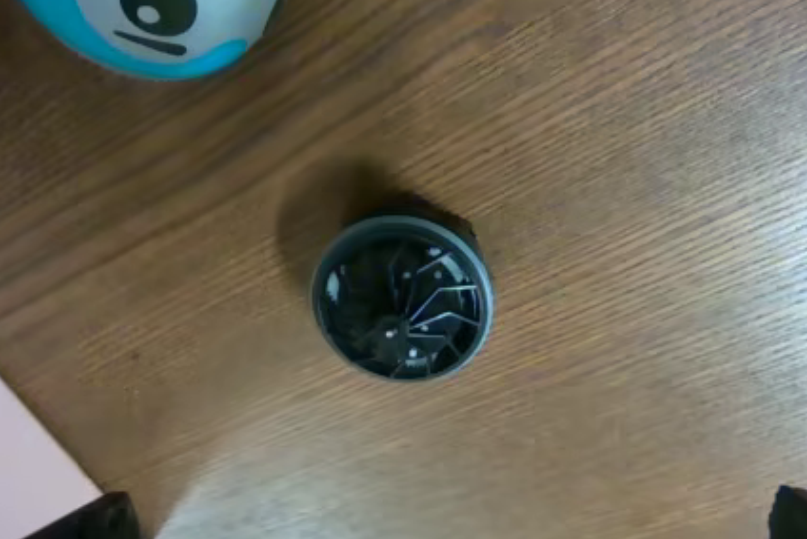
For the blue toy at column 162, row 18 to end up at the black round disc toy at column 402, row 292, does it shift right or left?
right
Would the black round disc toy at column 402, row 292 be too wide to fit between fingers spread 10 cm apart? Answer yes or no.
no
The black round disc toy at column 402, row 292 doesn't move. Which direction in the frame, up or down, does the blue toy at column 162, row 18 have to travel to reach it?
down
